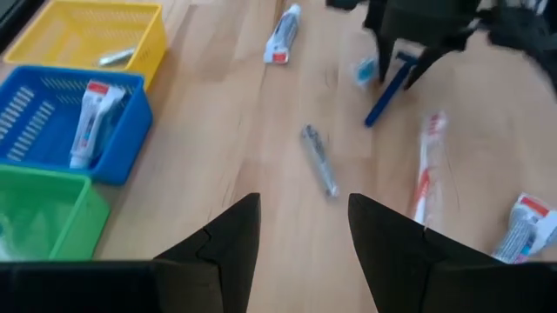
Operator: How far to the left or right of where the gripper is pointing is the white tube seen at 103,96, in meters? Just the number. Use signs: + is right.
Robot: -0.201
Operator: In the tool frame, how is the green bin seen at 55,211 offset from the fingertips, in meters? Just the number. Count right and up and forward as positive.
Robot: -0.238, -0.091, 0.149
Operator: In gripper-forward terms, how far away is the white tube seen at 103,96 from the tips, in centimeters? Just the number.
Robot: 20.6
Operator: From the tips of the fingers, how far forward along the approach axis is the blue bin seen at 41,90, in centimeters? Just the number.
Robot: 23.3
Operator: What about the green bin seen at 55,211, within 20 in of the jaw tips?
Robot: Yes
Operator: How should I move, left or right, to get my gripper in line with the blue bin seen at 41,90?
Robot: left
